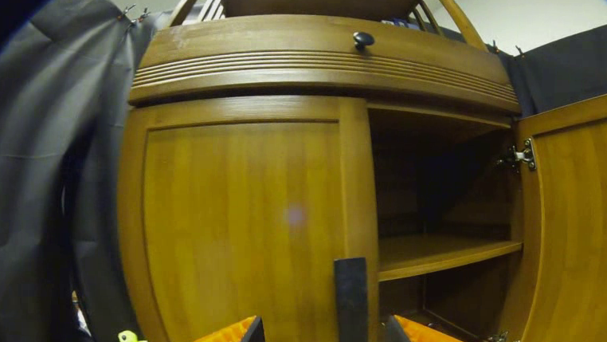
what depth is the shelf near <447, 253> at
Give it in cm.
Around 28.4 centimeters.

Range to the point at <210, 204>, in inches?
9.1 inches or so.

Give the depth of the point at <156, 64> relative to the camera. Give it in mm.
Around 250 millimeters.

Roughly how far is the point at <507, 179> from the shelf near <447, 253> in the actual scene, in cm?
Around 17.7 centimeters.

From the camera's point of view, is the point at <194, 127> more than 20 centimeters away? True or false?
True

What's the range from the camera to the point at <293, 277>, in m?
Maybe 0.228 meters.

